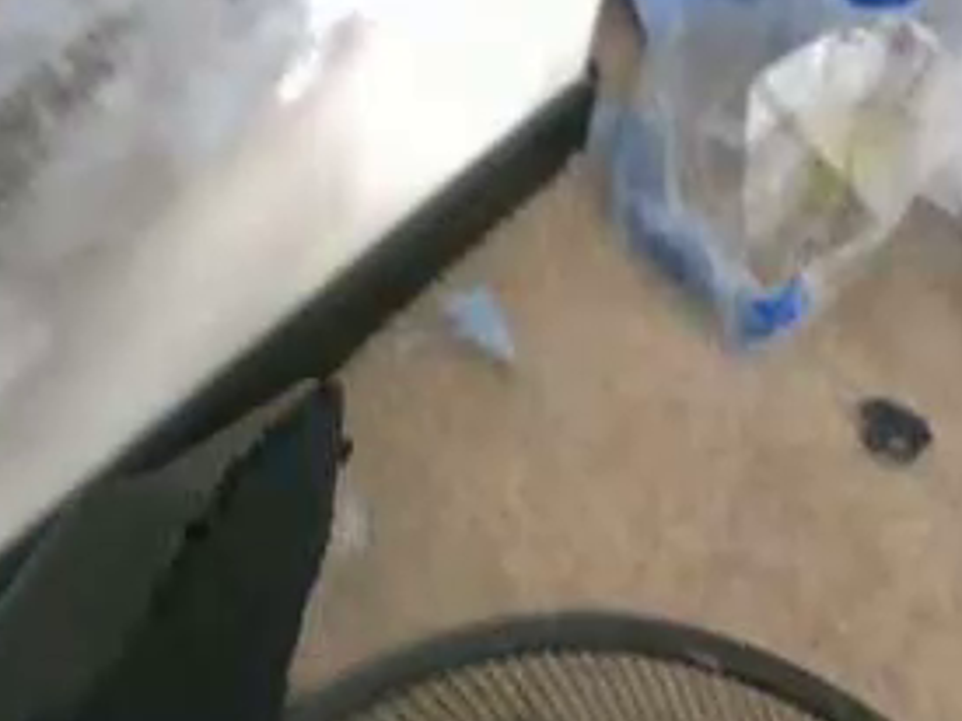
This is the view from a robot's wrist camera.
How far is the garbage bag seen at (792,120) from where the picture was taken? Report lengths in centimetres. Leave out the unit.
79.0
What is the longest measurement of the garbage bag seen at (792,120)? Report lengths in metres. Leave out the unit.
0.267
